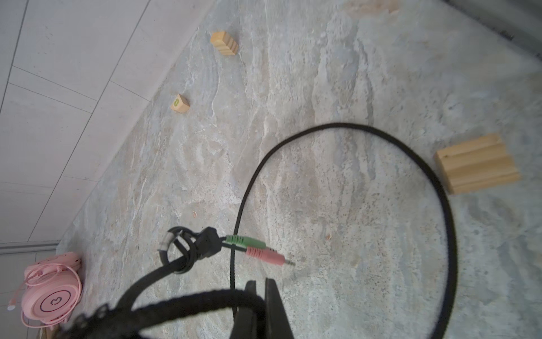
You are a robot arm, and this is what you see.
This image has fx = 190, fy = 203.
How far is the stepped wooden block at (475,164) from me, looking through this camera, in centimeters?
I'd estimate 12.2 centimeters.
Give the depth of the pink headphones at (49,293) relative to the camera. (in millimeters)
The camera is 446 millimeters from the pink headphones at (49,293).
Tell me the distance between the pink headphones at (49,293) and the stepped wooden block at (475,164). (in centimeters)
Roughly 75.7 centimeters.
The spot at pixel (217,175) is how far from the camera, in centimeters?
About 27.6 centimeters.
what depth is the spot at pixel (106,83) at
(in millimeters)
Close to 415 millimeters.
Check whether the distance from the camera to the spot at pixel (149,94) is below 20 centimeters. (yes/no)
no
